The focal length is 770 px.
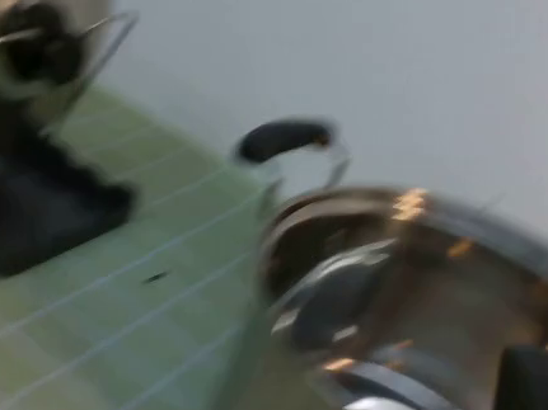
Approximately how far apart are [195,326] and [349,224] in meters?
0.14

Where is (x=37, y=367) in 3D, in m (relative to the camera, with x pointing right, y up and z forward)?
(-0.137, -0.095, 0.448)

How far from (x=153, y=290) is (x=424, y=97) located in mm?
278

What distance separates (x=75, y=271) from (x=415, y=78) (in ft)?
1.04

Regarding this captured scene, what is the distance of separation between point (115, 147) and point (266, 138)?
257 millimetres

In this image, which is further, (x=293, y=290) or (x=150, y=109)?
(x=150, y=109)

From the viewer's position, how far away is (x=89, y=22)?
57.2 cm

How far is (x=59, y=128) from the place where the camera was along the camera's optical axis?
0.68m

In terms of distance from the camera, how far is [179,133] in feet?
2.46

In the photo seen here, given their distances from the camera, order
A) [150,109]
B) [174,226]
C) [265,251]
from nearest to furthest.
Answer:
[265,251] → [174,226] → [150,109]

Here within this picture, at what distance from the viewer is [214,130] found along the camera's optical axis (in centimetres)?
77.6

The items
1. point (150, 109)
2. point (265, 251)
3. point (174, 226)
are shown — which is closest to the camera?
point (265, 251)

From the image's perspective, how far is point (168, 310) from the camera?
52.0cm

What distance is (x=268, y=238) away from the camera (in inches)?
15.74

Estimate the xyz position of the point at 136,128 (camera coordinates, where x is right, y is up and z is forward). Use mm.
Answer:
(-129, 72, 718)

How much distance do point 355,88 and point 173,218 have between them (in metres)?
0.20

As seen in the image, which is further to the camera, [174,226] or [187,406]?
[174,226]

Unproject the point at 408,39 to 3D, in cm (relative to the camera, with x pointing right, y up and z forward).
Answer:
(11.0, 13.5, 63.4)

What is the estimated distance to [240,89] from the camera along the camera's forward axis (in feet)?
2.43

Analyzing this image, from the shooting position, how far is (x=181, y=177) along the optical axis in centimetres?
66.6

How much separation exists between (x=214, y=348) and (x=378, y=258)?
0.12 m

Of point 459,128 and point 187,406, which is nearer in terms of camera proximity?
point 187,406

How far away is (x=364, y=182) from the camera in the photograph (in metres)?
0.70
